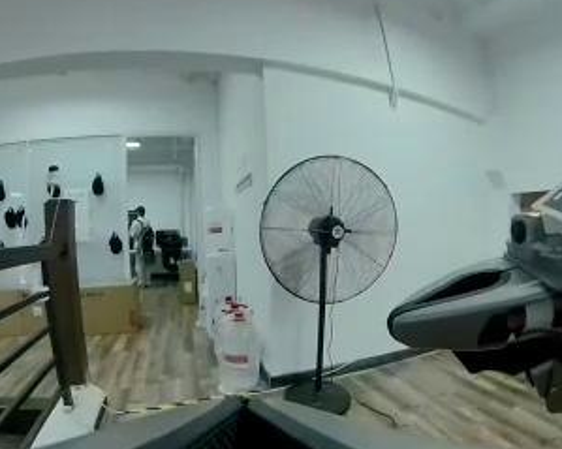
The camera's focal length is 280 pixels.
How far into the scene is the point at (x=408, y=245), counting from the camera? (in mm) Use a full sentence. Seen from the camera, the point at (x=408, y=245) lies at a depth of 2137 millimetres.
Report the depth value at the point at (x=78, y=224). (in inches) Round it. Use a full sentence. The point at (x=78, y=224) sits 115 inches from the camera.
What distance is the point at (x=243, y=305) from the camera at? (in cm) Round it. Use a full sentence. Looking through the camera, the point at (x=243, y=305) is about 216 centimetres away.
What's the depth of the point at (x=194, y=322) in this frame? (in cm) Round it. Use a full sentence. From the viewpoint of this photo, the point at (x=194, y=322) is 314 centimetres away.
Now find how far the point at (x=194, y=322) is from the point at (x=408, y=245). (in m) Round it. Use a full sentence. The distance separating the point at (x=408, y=245) and the point at (x=194, y=322) is roughly 2.48 metres.
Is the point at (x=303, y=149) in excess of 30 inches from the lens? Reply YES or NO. YES
